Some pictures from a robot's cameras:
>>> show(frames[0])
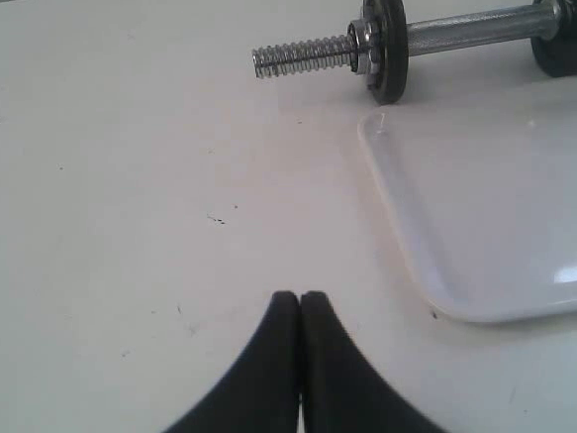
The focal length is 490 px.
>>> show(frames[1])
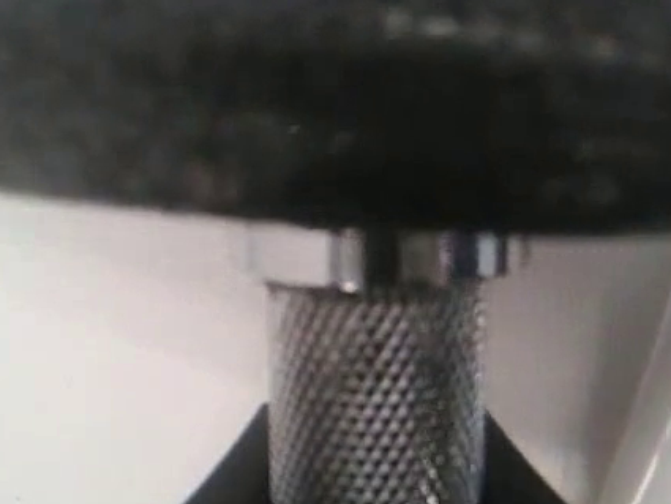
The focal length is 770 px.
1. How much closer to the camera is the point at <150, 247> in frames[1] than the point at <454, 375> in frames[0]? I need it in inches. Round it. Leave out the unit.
4
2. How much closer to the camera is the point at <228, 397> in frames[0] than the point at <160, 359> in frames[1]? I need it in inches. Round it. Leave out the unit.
3
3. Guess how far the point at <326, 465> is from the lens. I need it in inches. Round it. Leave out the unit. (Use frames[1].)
3
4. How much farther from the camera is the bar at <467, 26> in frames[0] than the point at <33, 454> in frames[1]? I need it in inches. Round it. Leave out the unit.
8
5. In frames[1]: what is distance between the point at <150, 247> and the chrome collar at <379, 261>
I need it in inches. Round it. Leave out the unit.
4
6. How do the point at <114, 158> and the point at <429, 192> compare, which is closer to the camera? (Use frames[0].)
point at <429, 192>
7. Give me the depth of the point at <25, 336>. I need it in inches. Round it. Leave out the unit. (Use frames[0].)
12
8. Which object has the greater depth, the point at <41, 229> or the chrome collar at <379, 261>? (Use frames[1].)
point at <41, 229>
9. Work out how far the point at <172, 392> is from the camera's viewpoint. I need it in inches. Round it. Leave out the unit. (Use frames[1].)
7
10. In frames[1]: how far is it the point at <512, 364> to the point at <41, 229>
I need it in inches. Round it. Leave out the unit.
4
